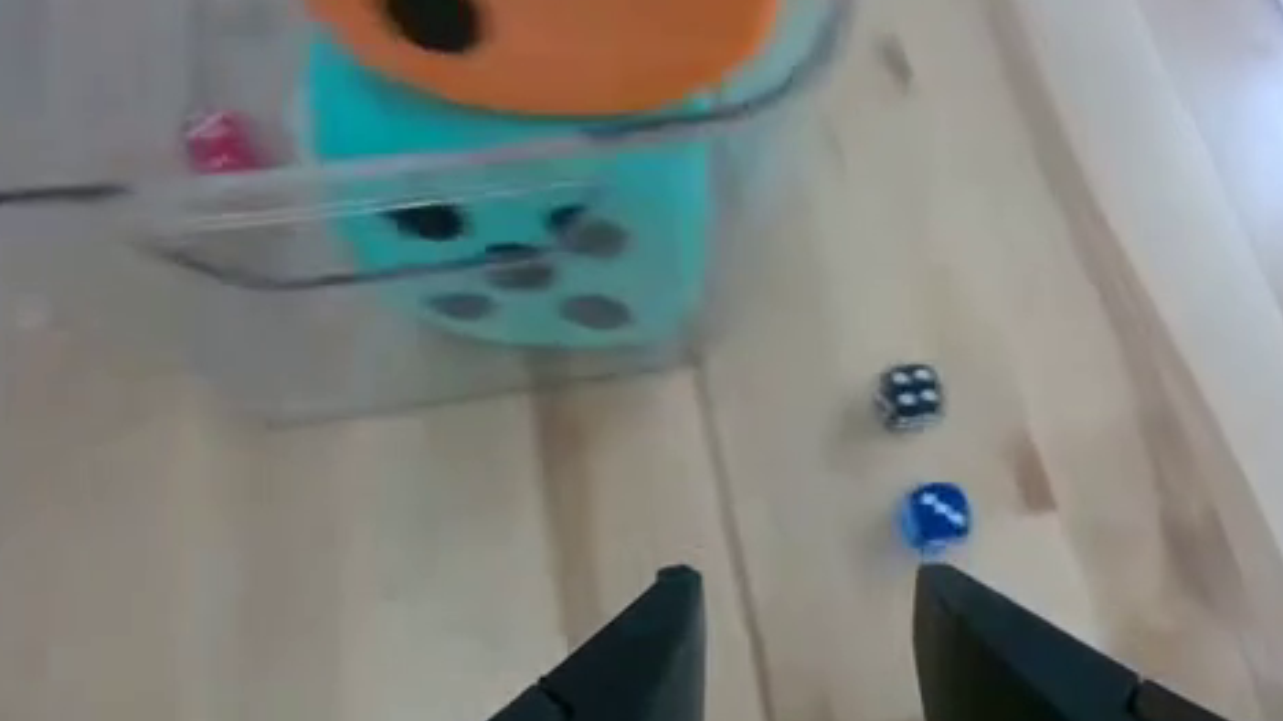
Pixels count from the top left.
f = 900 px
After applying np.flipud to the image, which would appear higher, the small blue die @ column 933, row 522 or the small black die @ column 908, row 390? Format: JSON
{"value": "the small blue die"}
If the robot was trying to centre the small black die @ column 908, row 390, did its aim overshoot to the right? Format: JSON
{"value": "no"}
